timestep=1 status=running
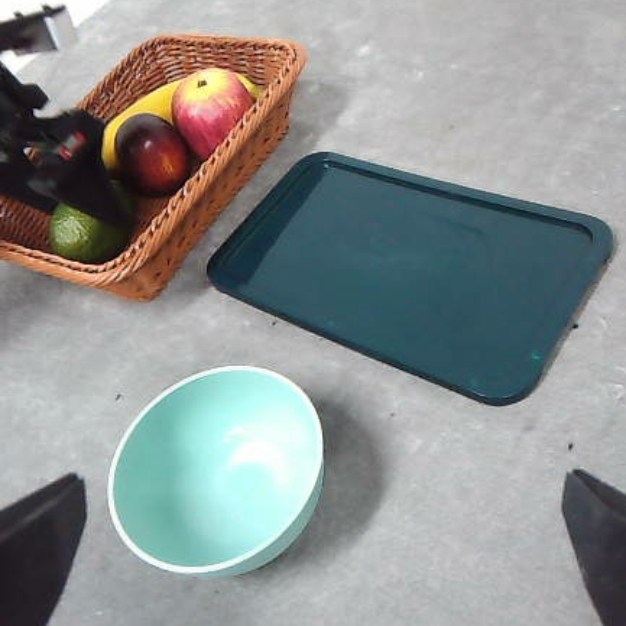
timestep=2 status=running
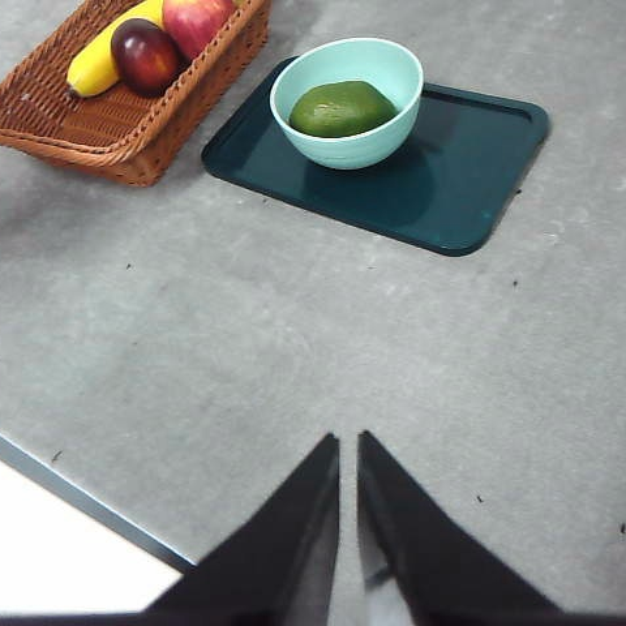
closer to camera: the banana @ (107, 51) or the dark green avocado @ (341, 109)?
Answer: The dark green avocado.
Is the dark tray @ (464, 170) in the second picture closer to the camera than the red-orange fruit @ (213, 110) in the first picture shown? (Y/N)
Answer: Y.
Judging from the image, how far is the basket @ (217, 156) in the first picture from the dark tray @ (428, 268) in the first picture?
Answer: 18.6 centimeters.
